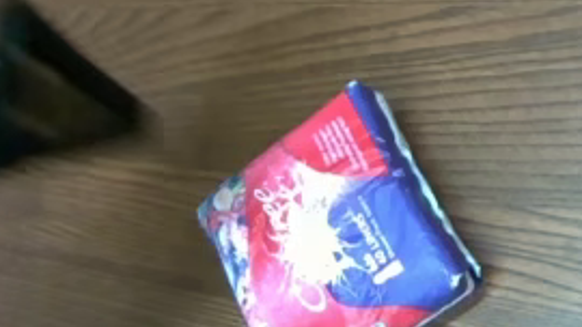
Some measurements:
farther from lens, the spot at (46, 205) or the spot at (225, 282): spot at (46, 205)
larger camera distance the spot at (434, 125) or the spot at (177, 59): spot at (177, 59)
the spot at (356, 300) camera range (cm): 35.9
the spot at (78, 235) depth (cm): 56.1
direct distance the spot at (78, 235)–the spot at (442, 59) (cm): 30.7
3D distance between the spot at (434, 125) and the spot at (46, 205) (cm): 32.6
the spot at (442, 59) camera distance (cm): 42.3
